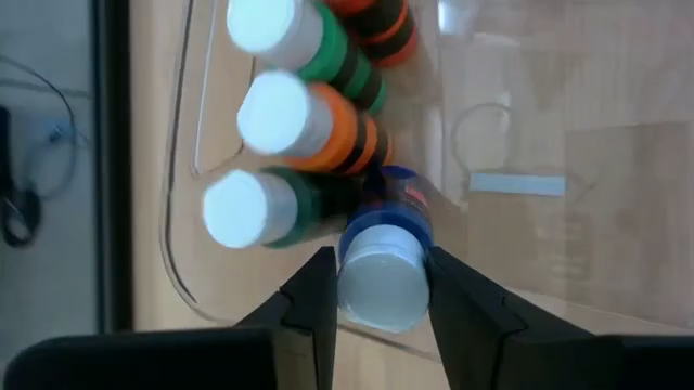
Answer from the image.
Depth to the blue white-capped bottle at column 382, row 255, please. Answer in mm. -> 89 mm.
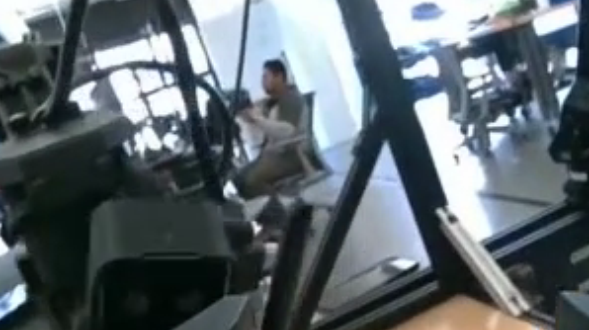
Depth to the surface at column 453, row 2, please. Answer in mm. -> 5404 mm.
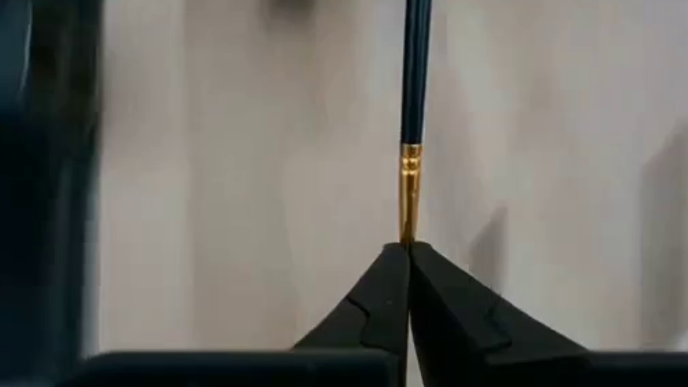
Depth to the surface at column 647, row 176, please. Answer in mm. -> 230 mm.
